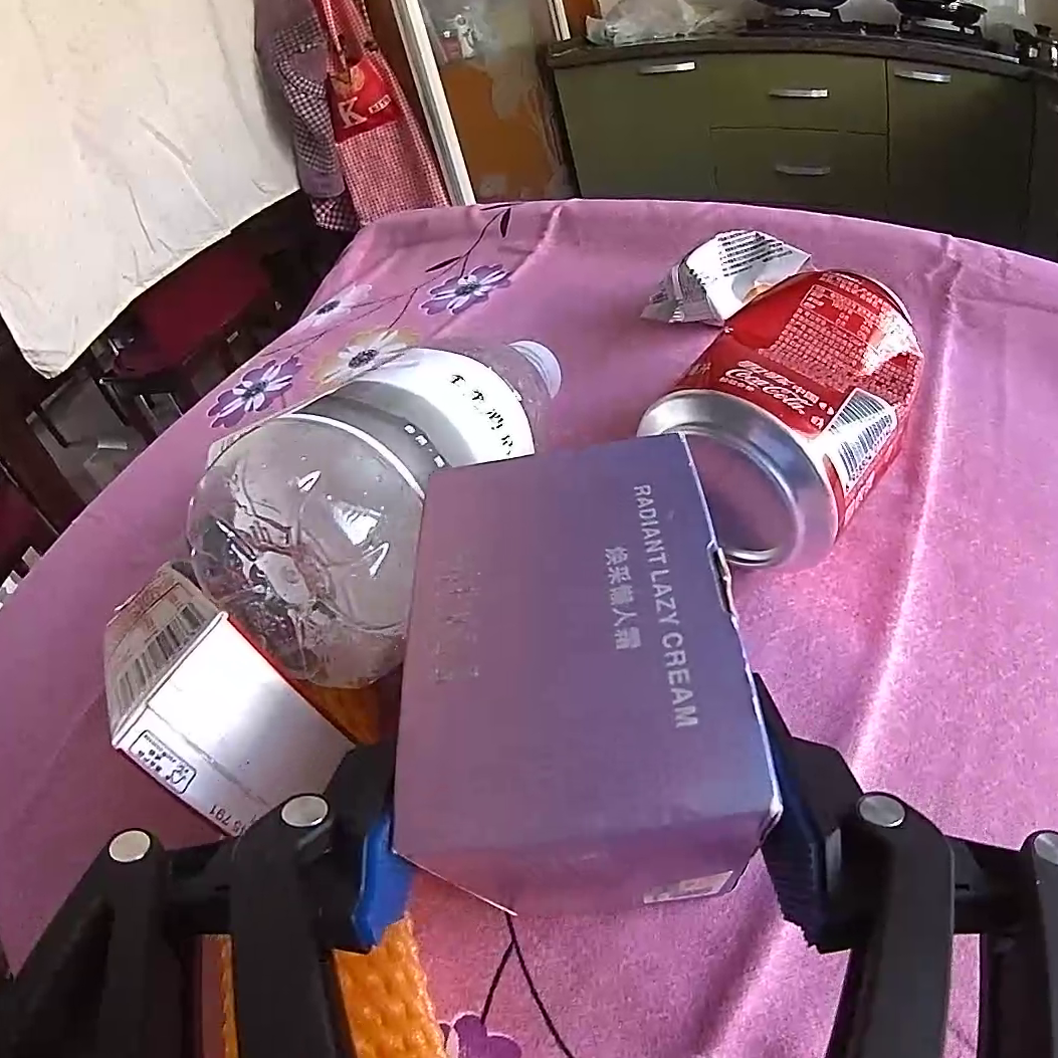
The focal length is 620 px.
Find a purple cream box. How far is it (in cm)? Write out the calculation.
Position in the image: (578, 683)
Opposite edges: (402, 713), (742, 655)
Apparent span = √((742 − 402)² + (713 − 655)²) = 345 px
Physical span ≈ 5.0 cm
Distance from the camera = focal length × physical span / apparent span = 620 × 5.0 / 345 = 9.0 cm
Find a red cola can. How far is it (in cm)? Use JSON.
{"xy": [801, 403], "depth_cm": 15.2}
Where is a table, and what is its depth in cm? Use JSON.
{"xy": [1040, 583], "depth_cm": 16.2}
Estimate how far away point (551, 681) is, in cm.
8.6
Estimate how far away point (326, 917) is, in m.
0.062
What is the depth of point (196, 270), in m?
1.264
